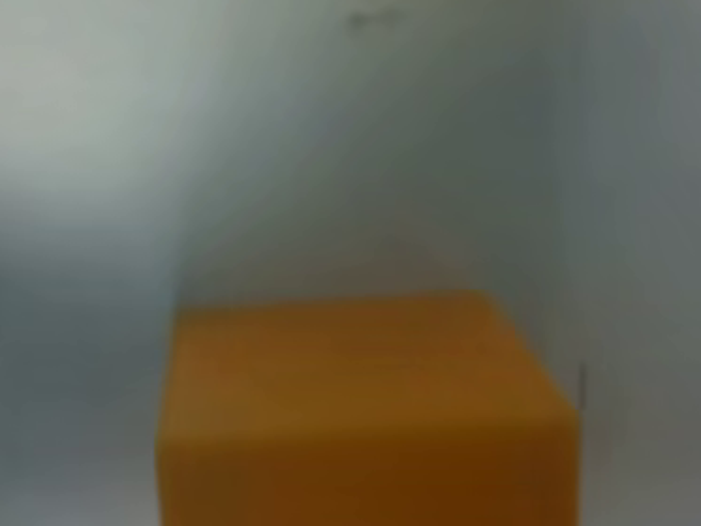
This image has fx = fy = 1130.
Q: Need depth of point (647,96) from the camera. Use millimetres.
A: 140 mm
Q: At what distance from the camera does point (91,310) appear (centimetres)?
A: 13.7 cm
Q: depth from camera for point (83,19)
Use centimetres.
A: 12.9 cm
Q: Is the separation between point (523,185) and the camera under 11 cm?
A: no
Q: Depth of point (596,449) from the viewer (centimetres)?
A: 15.1 cm
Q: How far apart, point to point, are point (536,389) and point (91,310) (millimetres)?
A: 56 mm
